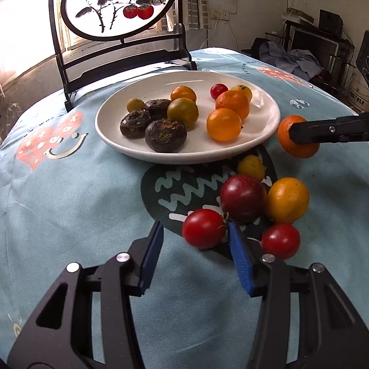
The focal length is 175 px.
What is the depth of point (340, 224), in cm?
13.1
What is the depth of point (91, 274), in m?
0.065
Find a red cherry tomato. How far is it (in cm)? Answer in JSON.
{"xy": [203, 231], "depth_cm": 11.5}
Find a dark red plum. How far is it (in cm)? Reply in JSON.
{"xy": [242, 199], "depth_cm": 12.3}
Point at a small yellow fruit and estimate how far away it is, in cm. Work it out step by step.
Pixel: (251, 167)
Opposite edges: (239, 161), (265, 171)
Span in the image = sqrt((265 - 239)**2 + (171 - 161)**2) = 28 px
True span ~ 2.6 cm
Distance = focal length * true span / span in the image = 175 * 2.6 / 28 = 16.2 cm
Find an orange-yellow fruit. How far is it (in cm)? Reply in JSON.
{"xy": [288, 200], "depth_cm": 12.2}
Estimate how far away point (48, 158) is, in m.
0.189
